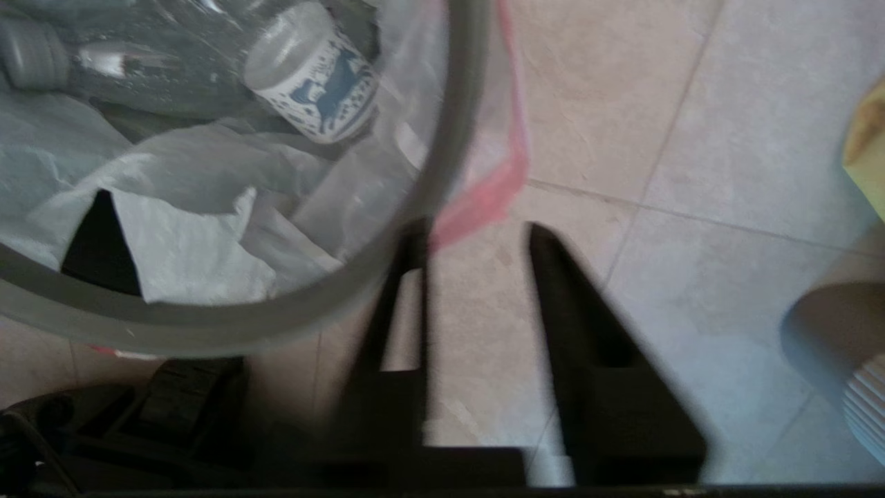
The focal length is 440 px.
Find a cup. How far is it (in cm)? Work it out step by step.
Pixel: (315, 72)
Edges: (281, 115), (347, 36)
Apparent span = sqrt((347 - 281)**2 + (115 - 36)**2) = 103 px
Physical span ~ 5.9 cm
Distance = focal length * physical span / apparent span = 440 * 5.9 / 103 = 25.2 cm
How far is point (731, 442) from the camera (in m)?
0.580
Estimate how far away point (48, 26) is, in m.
0.222
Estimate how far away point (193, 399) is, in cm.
43.9
